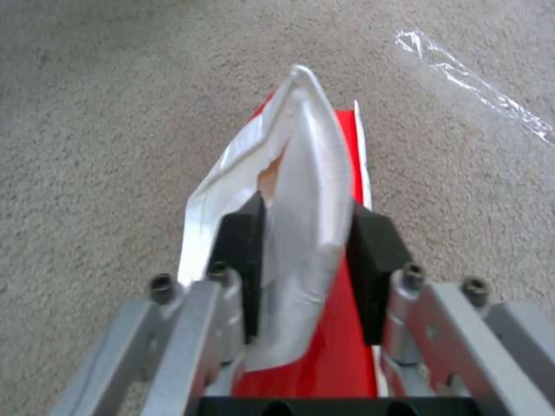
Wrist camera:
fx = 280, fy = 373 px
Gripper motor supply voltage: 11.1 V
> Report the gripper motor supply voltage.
The gripper motor supply voltage is 11.1 V.
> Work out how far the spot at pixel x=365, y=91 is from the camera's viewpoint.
I'd estimate 21.0 cm.
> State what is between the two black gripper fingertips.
A white and red wrapper
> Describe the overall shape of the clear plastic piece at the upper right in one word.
Strip
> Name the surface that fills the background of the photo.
Beige-grey carpet
